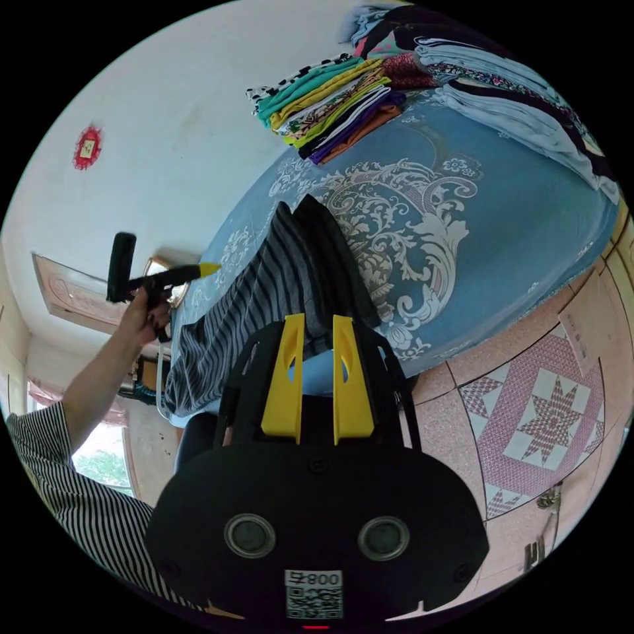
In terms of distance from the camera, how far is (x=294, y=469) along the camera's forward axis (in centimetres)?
4.4

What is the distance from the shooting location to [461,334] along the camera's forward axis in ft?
0.76

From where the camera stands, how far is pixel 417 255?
22.8 centimetres

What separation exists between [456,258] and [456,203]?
9.9 cm

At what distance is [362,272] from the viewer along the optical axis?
28.3cm

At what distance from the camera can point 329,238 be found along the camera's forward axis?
0.33m

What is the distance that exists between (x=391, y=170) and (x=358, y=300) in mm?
298

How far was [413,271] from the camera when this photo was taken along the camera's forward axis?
0.743ft

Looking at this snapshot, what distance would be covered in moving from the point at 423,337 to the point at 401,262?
11.0 centimetres

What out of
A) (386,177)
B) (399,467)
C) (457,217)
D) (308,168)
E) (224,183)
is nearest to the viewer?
(399,467)

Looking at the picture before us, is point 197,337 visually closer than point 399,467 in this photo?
No

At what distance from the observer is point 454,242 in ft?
0.64

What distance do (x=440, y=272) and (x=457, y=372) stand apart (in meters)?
0.68

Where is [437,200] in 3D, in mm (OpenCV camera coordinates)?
(183, -190, 218)

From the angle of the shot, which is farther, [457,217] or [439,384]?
[439,384]

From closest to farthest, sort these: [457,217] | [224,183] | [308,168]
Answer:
[457,217]
[308,168]
[224,183]

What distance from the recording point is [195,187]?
74.3cm

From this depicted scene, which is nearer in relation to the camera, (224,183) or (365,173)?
(365,173)

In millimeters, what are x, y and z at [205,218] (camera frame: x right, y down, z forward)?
(-731, -653, 939)

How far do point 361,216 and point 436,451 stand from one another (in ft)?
3.08

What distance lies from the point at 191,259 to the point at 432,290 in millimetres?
1506

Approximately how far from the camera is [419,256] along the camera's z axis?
8.87 inches

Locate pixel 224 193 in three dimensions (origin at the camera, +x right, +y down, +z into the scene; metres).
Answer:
(-0.566, -0.754, 0.855)
